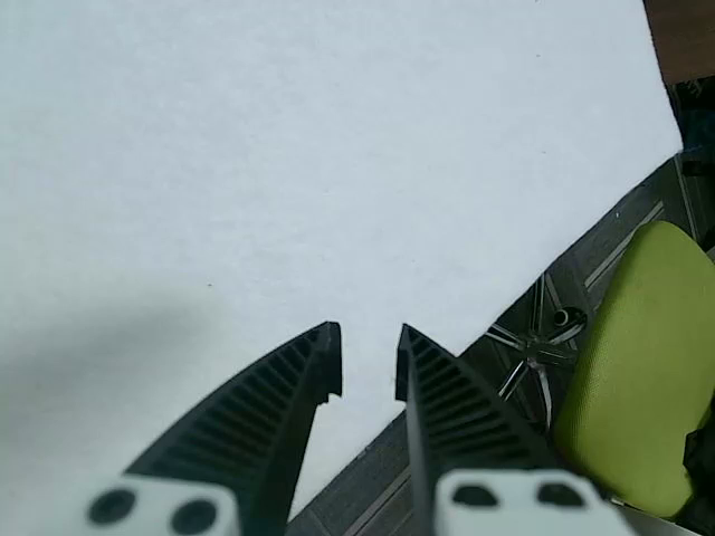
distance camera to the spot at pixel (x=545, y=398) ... 105cm
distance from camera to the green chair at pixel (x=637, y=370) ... 67cm
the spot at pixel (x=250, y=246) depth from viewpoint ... 17cm
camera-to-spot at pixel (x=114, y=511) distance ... 7cm
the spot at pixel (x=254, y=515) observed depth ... 8cm
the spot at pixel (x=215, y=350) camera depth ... 16cm
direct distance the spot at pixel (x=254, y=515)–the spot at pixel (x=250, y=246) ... 10cm
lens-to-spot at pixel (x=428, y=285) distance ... 21cm
